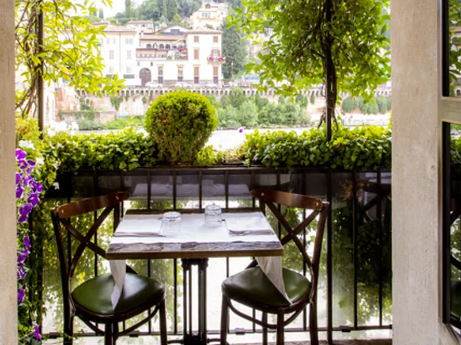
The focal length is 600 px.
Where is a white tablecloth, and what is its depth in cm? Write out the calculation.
Position in the image: (196, 233)
Endpoints: (117, 240), (276, 237)
Size in the image = √((276 - 117)² + (240 - 237)²) = 159 px
True size ≈ 67.2 cm
Depth = focal length · true size / size in the image = 600 · 67.2 / 159 = 253.6 cm
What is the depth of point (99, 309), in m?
2.417
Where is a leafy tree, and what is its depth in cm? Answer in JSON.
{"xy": [61, 11], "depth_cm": 308.2}
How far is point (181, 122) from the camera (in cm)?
294.4
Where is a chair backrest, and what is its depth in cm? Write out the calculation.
Position in the image: (295, 232)
Endpoints: (278, 190), (316, 292)
Size in the image = √((316 - 278)² + (292 - 190)²) = 109 px
True size ≈ 50.0 cm
Depth = focal length · true size / size in the image = 600 · 50.0 / 109 = 275.2 cm
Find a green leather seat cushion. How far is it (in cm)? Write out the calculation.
Position in the image: (128, 299)
Endpoints: (71, 297), (163, 291)
Size in the image = √((163 - 71)² + (297 - 291)²) = 92 px
True size ≈ 39.1 cm
Depth = focal length · true size / size in the image = 600 · 39.1 / 92 = 255.0 cm
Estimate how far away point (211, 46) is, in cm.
356.2
